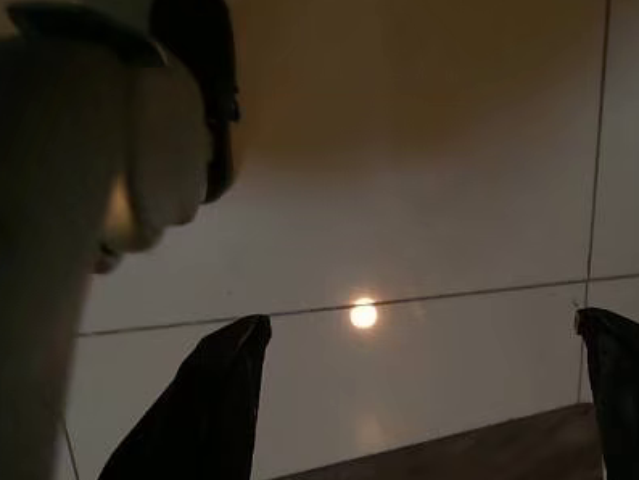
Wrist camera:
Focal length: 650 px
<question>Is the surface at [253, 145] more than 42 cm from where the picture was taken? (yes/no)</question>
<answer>yes</answer>
